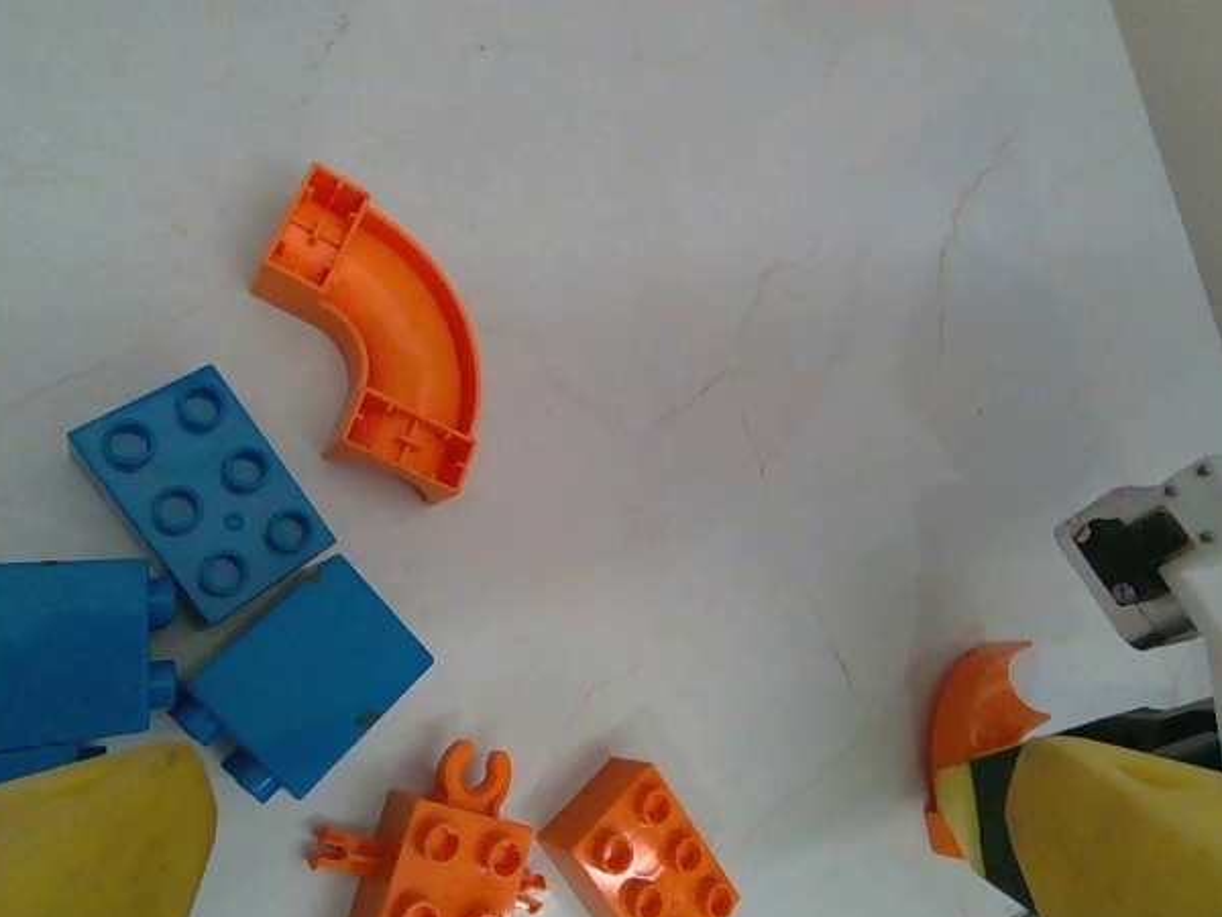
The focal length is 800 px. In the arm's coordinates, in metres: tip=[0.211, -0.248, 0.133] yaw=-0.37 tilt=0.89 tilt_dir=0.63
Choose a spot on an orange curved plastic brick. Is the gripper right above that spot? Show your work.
Orange curved plastic brick: pixel (343, 270)
Going straight down, the gripper lands at: (375, 749)
Offset right in the picture ≈ -0.011 m
Offset up in the picture ≈ 0.115 m
Picture right, in the arm's axes = (cos(yaw), sin(yaw)) = (cos(-0.37), sin(-0.37)) = (0.932, -0.362)
Picture up, in the arm's axes = (-sin(yaw), cos(yaw)) = (0.362, 0.932)
Move = offset right × picture right + offset up × picture up = -0.011 × (0.932, -0.362) + 0.115 × (0.362, 0.932) = (0.031, 0.111) m
Goal = tip + move = (0.211, -0.248) + (0.031, 0.111) = (0.242, -0.137) m
Distance to move = √(0.031² + 0.111²) = 0.115 m
Lined up (within 0.02 m)? 0.115 ≥ 0.02, so no
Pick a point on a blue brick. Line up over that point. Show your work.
Blue brick: pixel (180, 459)
Going straight down, the gripper lands at: (375, 749)
Offset right in the picture ≈ -0.042 m
Offset up in the picture ≈ 0.059 m
Picture right, in the arm's axes = (cos(yaw), sin(yaw)) = (cos(-0.37), sin(-0.37)) = (0.932, -0.362)
Picture up, in the arm's axes = (-sin(yaw), cos(yaw)) = (0.362, 0.932)
Move = offset right × picture right + offset up × picture up = -0.042 × (0.932, -0.362) + 0.059 × (0.362, 0.932) = (-0.018, 0.070) m
Goal = tip + move = (0.211, -0.248) + (-0.018, 0.070) = (0.193, -0.178) m
Distance to move = √((-0.018)² + 0.070²) = 0.072 m
Lined up already (within 0.02 m)? 0.072 ≥ 0.02, so no
